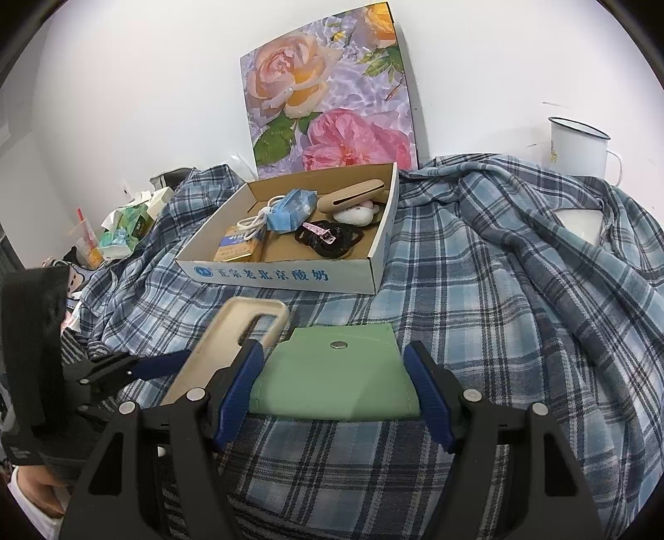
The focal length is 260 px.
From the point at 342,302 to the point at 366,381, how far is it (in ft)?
0.34

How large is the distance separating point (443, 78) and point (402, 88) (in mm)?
115

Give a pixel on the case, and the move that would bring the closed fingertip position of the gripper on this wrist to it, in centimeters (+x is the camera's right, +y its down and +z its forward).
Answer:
(220,353), offset (-9.1, 2.5, 5.7)

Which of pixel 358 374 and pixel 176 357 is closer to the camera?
pixel 358 374

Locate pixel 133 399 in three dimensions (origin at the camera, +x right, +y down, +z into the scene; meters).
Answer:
(-0.200, 0.124, 0.176)

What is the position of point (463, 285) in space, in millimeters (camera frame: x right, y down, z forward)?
(103, 6, 181)

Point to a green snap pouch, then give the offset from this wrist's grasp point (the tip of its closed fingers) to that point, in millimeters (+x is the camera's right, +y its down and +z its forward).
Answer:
(336, 374), offset (1, 7, -20)

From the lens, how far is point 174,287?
312 millimetres

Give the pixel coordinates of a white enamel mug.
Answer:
(577, 146)

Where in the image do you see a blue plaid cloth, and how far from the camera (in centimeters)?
(498, 332), 14.1 centimeters

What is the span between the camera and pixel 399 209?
0.29 meters

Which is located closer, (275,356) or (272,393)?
(272,393)

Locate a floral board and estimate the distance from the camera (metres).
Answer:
(328, 104), 0.325 metres

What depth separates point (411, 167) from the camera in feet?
1.05

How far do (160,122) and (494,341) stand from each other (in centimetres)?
87.1

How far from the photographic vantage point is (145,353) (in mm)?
227

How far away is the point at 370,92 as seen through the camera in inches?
11.38

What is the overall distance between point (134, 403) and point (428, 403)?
10.5cm

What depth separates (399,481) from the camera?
0.10m

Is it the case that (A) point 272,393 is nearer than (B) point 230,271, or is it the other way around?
(A) point 272,393

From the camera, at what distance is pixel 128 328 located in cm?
26.9

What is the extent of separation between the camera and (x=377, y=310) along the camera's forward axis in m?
0.19

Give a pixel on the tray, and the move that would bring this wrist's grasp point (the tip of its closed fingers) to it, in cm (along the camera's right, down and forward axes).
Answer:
(291, 274), offset (-3.5, -3.9, 8.3)
